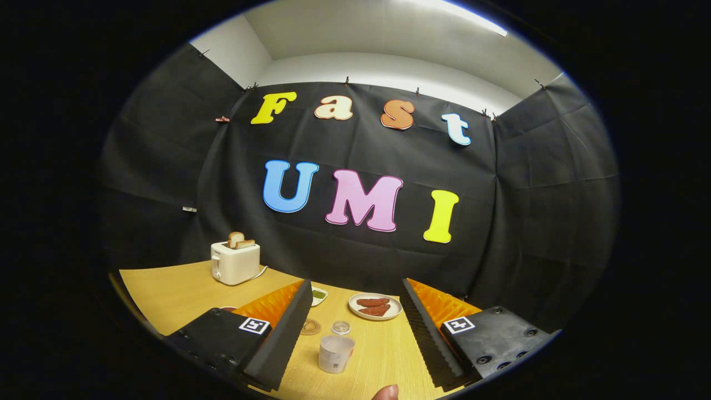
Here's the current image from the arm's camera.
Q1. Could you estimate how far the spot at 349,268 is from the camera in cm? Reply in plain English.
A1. 83.4 cm, roughly.

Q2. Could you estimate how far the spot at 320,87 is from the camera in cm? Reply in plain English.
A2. 97.5 cm, roughly.

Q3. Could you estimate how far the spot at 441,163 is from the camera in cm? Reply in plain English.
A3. 87.4 cm, roughly.

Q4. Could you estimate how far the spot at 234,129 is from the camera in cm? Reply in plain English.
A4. 96.8 cm, roughly.

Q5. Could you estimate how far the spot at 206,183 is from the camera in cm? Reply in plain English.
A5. 92.4 cm, roughly.

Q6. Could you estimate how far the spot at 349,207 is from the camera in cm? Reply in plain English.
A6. 86.7 cm, roughly.

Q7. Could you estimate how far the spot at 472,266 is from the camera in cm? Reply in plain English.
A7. Roughly 80.0 cm.

